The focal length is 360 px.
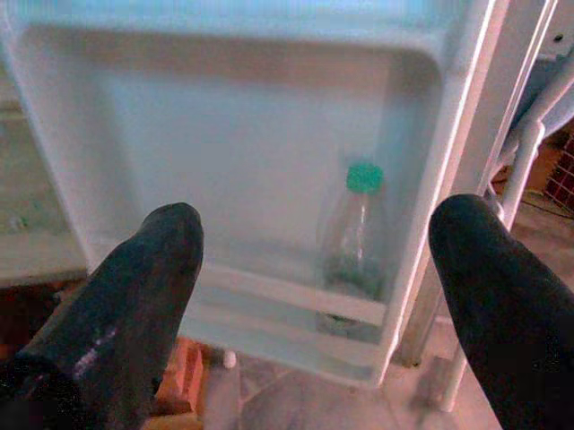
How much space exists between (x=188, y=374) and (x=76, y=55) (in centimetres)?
50.2

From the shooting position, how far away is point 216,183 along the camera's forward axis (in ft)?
1.189

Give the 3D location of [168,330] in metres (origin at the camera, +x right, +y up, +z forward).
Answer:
(-0.025, -0.025, 0.076)

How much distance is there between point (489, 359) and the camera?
0.072 meters

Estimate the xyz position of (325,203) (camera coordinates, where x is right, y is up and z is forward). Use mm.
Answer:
(36, 7, 331)

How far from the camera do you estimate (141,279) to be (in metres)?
0.067

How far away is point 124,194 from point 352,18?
30.6cm

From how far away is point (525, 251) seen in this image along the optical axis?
0.073 metres

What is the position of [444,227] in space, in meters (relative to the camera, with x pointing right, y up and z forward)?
(0.041, -0.004, 0.093)

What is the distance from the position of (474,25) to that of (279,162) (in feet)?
0.598

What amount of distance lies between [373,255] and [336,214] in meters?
0.051

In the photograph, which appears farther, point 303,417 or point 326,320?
point 303,417

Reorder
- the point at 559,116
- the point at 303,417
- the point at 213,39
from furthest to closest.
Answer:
the point at 303,417
the point at 559,116
the point at 213,39

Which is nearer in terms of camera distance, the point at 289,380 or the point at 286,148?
the point at 286,148

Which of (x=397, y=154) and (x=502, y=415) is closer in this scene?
(x=502, y=415)

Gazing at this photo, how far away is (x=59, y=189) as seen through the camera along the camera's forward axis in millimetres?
340

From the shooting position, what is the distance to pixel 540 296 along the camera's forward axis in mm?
63

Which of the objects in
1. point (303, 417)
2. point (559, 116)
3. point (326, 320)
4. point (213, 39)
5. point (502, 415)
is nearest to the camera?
point (502, 415)

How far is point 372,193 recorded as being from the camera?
0.306 metres

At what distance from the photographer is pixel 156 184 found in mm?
393

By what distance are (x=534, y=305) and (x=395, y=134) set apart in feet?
0.730

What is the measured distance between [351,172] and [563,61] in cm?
29.5

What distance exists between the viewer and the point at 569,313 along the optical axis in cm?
6.0
